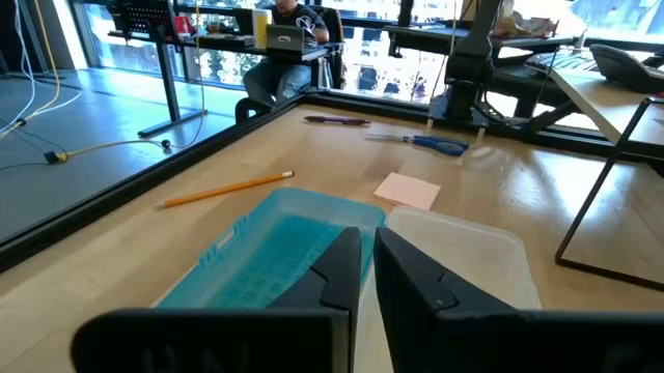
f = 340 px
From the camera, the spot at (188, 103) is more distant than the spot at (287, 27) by 1514 mm.
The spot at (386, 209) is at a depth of 434 mm.
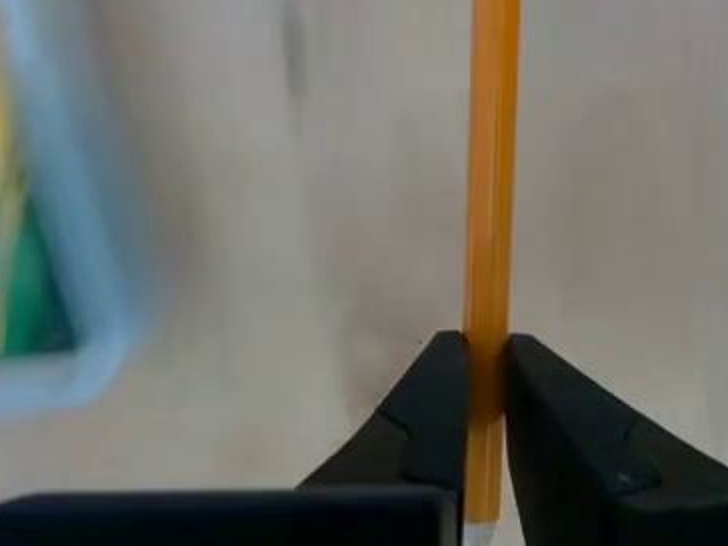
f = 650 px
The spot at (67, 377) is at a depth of 158 mm.
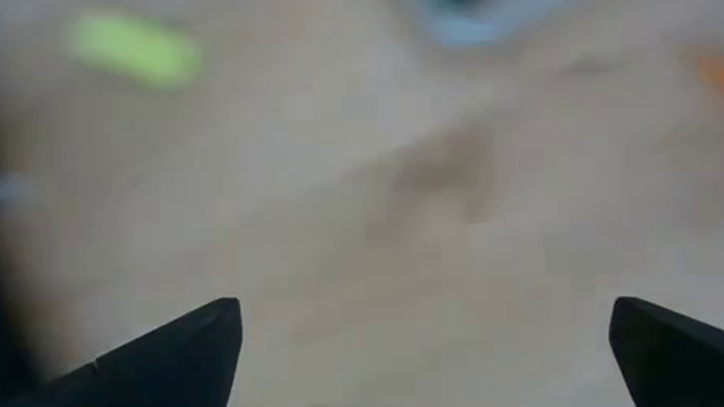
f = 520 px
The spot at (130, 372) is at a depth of 71 mm.
